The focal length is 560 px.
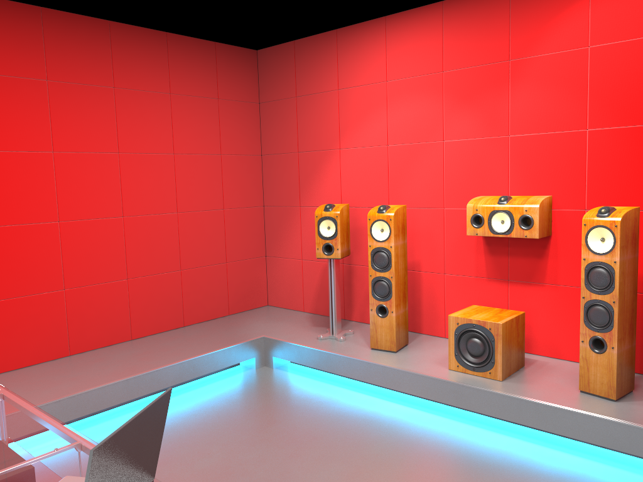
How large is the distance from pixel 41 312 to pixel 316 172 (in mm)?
2480

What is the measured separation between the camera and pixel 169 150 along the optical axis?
184 inches

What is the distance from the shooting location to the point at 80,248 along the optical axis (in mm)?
4153

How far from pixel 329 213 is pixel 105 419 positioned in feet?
6.86

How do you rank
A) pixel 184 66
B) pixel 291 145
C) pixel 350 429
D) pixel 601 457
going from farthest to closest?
1. pixel 291 145
2. pixel 184 66
3. pixel 350 429
4. pixel 601 457

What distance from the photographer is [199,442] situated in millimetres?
3235

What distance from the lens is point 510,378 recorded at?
3.41 m

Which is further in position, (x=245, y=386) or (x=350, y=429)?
(x=245, y=386)

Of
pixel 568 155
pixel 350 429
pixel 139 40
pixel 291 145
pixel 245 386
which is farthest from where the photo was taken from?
pixel 291 145

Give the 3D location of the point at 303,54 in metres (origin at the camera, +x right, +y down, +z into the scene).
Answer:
(-0.16, -1.66, 4.96)

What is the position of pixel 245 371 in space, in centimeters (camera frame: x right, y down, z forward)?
(-60, 104, 441)

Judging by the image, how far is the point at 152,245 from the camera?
461cm

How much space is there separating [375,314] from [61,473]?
2685 mm

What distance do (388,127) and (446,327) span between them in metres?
1.64

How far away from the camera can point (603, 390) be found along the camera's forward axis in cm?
305

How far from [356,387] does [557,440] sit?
1388 millimetres

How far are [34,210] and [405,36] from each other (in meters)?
3.00

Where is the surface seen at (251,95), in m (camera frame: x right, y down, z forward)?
(-0.67, -1.39, 5.32)

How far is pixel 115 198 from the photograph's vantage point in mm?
4346

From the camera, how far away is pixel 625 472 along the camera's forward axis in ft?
9.08

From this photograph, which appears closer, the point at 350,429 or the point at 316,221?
the point at 350,429

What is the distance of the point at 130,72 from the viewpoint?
173 inches

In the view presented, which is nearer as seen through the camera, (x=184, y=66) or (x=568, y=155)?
(x=568, y=155)
